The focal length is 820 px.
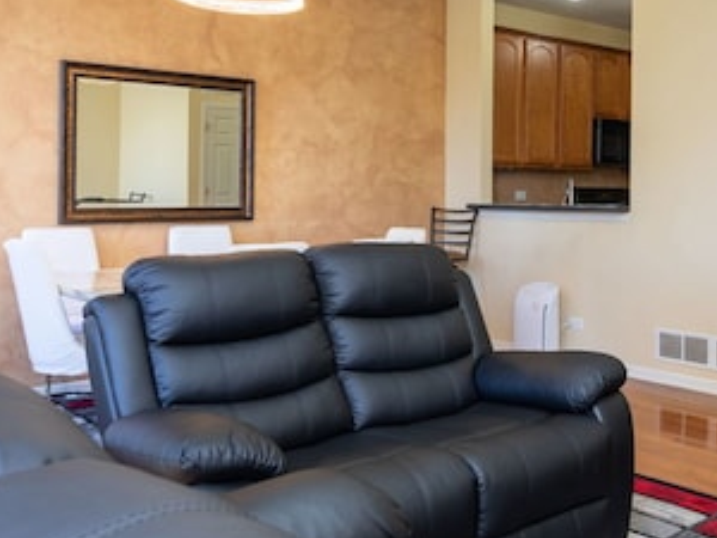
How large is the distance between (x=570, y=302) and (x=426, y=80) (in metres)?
2.17

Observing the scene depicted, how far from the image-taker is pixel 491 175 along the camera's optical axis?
6.53 meters

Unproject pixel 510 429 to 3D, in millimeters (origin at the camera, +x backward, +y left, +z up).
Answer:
(-2423, -454, -470)

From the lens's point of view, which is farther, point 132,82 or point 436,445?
point 132,82

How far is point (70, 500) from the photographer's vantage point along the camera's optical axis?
0.57m

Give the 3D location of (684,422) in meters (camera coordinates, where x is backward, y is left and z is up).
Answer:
(-4.15, -1.70, -0.80)

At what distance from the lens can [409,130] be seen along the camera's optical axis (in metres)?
6.45

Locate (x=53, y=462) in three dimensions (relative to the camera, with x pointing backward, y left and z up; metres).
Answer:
(-0.69, 0.23, -0.15)

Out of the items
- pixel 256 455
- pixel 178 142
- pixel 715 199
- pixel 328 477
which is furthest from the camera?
pixel 178 142

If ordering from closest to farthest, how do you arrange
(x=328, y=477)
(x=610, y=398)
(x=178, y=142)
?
(x=328, y=477), (x=610, y=398), (x=178, y=142)

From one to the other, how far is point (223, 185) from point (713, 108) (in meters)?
3.22

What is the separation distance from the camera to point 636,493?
3.16 m

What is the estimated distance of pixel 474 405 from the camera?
110 inches

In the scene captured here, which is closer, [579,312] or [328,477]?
[328,477]

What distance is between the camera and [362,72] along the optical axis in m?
6.17

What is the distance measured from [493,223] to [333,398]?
3821mm

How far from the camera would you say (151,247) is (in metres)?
5.49

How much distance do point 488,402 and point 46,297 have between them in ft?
8.17

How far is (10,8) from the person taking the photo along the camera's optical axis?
4856 mm

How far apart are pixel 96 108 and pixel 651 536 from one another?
399 centimetres

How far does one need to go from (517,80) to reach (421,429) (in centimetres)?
500

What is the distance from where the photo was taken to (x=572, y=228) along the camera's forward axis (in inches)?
221

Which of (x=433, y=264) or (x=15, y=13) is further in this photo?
(x=15, y=13)
